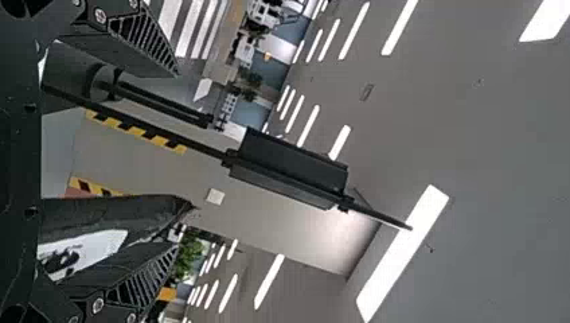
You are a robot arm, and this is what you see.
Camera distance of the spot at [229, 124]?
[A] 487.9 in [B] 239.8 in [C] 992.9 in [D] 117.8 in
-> A
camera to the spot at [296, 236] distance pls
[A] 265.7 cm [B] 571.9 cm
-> A
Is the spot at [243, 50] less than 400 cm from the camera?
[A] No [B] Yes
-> A
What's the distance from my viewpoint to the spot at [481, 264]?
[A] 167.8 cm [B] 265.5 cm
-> A
